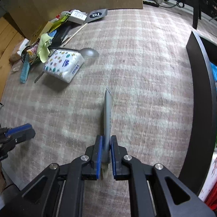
<question>Give the depth of the silver tube at [107, 113] relative to the camera. Reply in plain English.</question>
<answer>5.0 inches.</answer>
<question>How far is the silver tube at [107, 113] to the spoon at [89, 53]? Reply in plain English.</question>
<answer>It comes to 6.3 inches.</answer>
<question>Any idea how far the surface at [83, 141] is from the surface at [60, 45]? Reply in plain English.</question>
<answer>About 10.9 inches.</answer>
<question>Give me the depth of the spoon at [89, 53]. Reply in plain English.</question>
<answer>Estimated at 8.2 inches.</answer>
<question>Say how much deeper the surface at [92, 76] sits than the surface at [116, 181]. Reply in plain English.</question>
<answer>It's 2.2 inches deeper.</answer>
<question>What's the length of the vector from the surface at [56, 93] to the surface at [116, 181]? Reply in plain English.</question>
<answer>That's roughly 8.4 inches.</answer>
<question>Calculate the distance from the surface at [191, 95] to the surface at [176, 98]. Reply in plain English.</question>
<answer>About 1.5 inches apart.</answer>
<question>what is the distance from camera to the surface at [56, 93] minus the distance to the surface at [191, 95]
Reply in plain English.</question>
<answer>It's 2.5 inches farther away.</answer>
